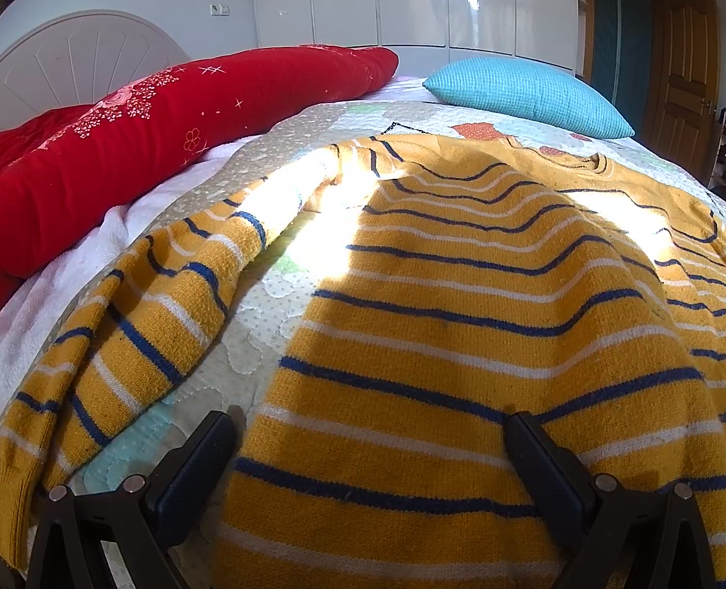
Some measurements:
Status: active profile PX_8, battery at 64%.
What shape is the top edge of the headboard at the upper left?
Curved, like an arch

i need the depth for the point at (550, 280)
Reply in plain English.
Looks like 138 millimeters.

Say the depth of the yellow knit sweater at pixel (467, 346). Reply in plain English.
It's roughly 116 millimeters from the lens.

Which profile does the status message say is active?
PX_8

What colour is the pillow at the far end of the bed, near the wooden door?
The pillow is light blue.

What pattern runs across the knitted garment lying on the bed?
It has horizontal stripes running across it.

